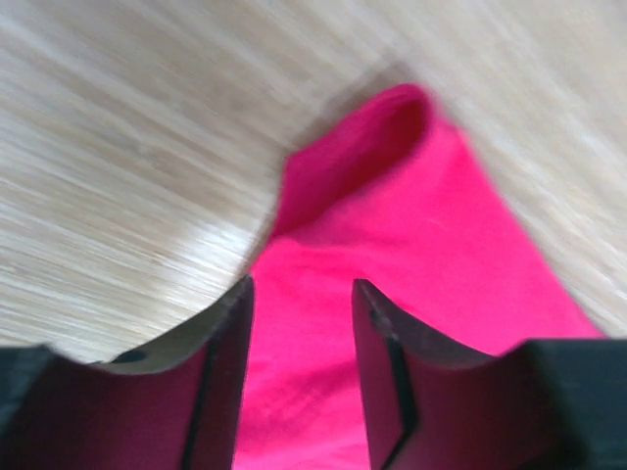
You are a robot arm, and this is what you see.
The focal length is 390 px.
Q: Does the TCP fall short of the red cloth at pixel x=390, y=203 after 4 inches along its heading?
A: no
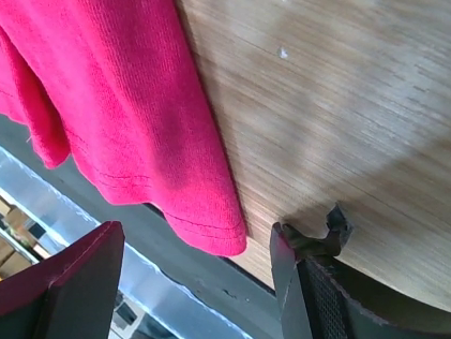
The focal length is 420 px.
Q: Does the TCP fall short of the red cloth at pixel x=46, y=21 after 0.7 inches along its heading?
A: yes
